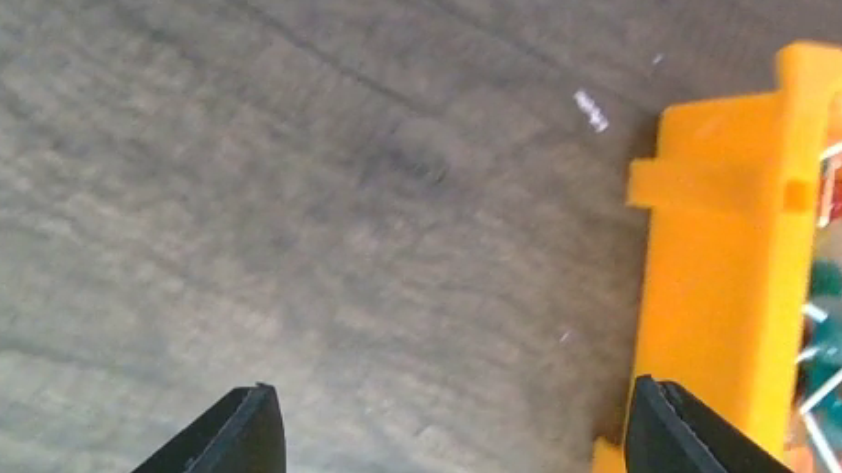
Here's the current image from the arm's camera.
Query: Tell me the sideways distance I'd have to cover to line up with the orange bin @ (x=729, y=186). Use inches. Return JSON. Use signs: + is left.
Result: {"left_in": -2.7}
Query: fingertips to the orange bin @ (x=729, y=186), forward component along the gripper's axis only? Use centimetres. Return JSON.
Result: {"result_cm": 8.7}
